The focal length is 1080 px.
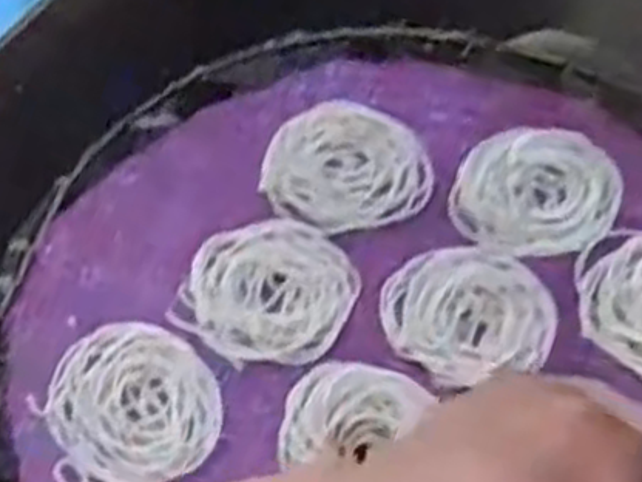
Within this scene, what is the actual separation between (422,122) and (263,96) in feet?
0.266

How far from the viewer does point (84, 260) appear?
490 millimetres

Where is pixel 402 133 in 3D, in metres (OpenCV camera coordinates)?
(0.040, -0.053, 0.542)

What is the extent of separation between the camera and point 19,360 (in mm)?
455

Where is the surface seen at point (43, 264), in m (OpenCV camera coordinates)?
(-0.126, 0.011, 0.484)

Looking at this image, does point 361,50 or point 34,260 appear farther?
point 361,50

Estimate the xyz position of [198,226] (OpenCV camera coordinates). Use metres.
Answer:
(-0.058, -0.007, 0.509)

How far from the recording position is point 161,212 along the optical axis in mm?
511

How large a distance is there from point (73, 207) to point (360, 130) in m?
0.147

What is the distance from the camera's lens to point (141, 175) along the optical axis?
0.520m

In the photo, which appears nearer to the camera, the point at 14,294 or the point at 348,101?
the point at 14,294

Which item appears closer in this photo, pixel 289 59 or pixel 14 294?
pixel 14 294

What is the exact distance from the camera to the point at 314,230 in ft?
1.678

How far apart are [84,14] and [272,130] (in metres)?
0.123

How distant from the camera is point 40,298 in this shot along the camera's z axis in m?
0.473

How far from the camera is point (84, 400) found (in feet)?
1.467

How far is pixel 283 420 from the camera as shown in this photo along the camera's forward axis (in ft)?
1.493

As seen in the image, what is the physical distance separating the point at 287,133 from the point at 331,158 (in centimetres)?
2.5

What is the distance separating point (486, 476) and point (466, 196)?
0.868 feet

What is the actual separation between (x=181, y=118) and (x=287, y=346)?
0.140 metres

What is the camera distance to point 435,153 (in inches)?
21.20
